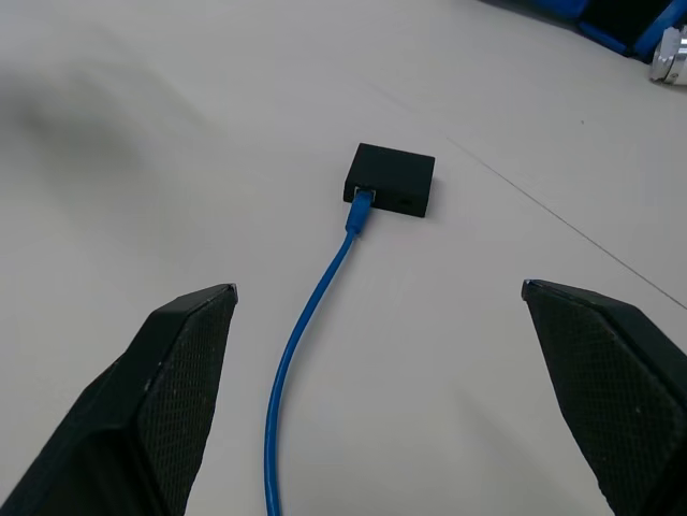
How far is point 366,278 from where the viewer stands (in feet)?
0.788

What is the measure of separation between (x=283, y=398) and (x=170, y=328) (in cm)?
12.5

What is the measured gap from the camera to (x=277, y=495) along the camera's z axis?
0.155m

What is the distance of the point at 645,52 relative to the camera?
0.473 metres

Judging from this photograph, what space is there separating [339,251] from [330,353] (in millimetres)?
62

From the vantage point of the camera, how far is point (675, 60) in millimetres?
433

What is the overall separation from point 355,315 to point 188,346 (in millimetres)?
153

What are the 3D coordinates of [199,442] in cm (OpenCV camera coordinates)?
(-2.5, 3.4, 7.7)

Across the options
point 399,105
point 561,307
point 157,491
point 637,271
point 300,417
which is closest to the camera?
point 157,491

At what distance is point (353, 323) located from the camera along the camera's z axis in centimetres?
21.7

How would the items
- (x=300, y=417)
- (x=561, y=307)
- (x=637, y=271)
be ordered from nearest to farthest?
(x=561, y=307)
(x=300, y=417)
(x=637, y=271)

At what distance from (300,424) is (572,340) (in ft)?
0.418

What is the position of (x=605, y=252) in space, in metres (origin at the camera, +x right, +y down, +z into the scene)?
(0.180, -0.004, 0.281)

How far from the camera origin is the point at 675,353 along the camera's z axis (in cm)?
6.4

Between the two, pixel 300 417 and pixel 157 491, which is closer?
pixel 157 491

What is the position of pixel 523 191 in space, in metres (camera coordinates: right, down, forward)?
(0.137, -0.049, 0.311)

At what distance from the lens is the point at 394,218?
0.277 m

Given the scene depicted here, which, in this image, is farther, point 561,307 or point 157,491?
point 561,307

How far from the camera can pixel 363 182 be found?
262 millimetres

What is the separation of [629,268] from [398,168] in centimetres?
16.4

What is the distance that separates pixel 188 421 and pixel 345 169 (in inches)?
9.94

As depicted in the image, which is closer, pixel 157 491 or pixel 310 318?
pixel 157 491

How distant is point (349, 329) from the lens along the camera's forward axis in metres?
0.214
